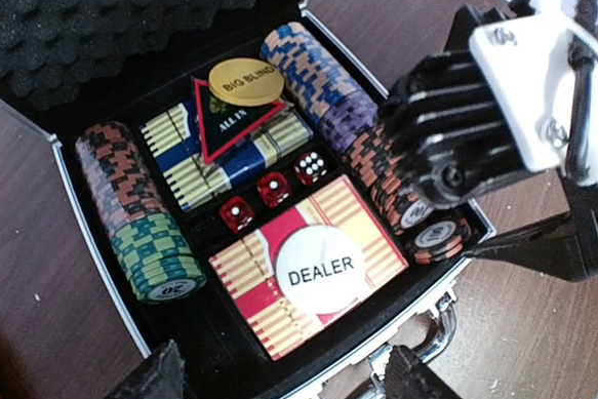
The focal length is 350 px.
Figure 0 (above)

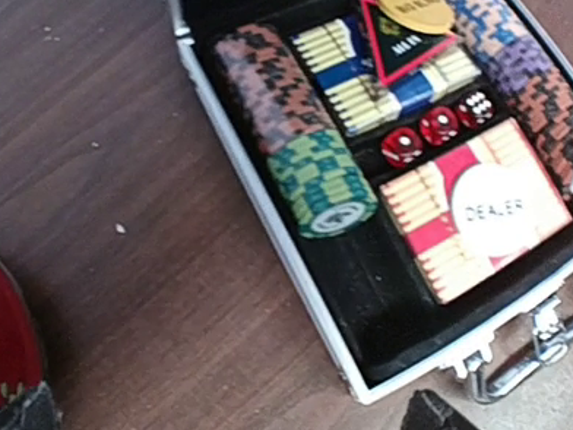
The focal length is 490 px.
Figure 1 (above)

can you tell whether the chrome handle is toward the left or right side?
right
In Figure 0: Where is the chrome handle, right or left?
right
